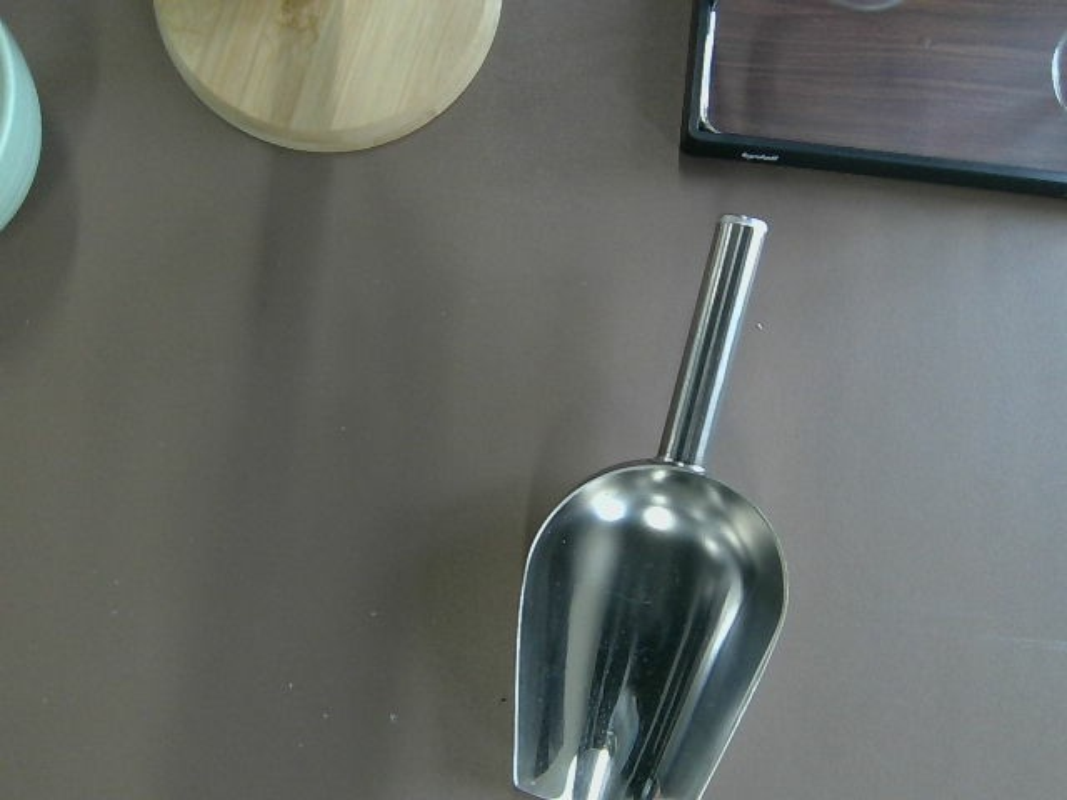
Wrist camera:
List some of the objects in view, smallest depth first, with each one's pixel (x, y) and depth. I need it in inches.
1. light green bowl: [20, 115], 11.0 in
2. metal scoop: [652, 602], 11.6 in
3. round wooden board: [325, 75], 12.8 in
4. black rectangular tray: [961, 92], 13.4 in

